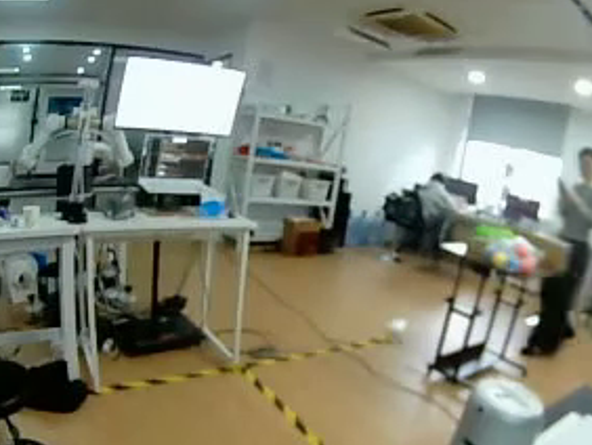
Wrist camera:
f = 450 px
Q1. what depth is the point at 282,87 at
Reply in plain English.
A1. Roughly 4.99 m.

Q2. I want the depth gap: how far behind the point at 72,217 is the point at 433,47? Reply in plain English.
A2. My estimate is 2.95 m.

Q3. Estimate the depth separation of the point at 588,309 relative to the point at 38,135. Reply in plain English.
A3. That's about 1.55 m.

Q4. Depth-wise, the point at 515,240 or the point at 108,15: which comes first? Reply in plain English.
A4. The closer one is the point at 515,240.

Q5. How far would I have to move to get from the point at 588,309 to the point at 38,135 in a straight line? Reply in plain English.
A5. About 5.27 m, straight-line.

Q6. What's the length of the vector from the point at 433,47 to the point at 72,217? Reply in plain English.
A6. About 4.30 m.

